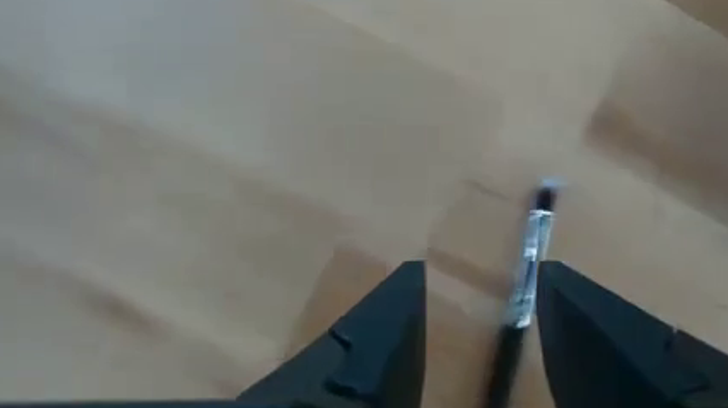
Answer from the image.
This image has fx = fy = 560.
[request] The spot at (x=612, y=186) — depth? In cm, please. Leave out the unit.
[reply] 14.3
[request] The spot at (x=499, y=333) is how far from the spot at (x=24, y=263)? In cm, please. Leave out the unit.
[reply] 12.6
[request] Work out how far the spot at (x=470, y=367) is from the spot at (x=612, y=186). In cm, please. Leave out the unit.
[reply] 6.4
